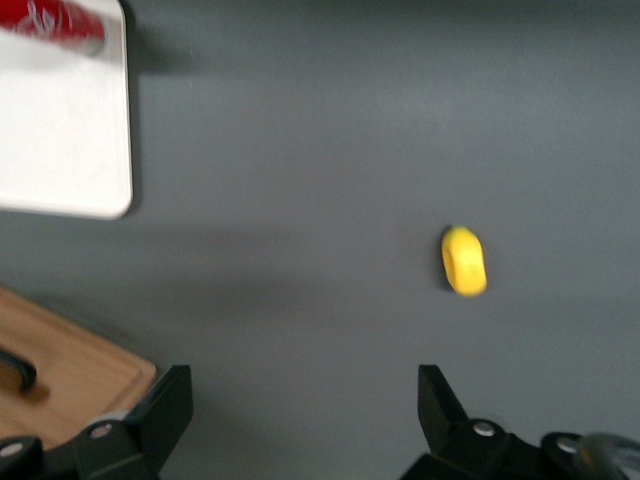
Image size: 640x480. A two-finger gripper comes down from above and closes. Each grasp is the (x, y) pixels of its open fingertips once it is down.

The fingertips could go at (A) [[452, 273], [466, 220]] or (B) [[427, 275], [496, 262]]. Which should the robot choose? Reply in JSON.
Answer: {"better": "B", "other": "finger_hits_object"}

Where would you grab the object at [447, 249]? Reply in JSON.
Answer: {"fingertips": [[436, 263], [484, 254]]}

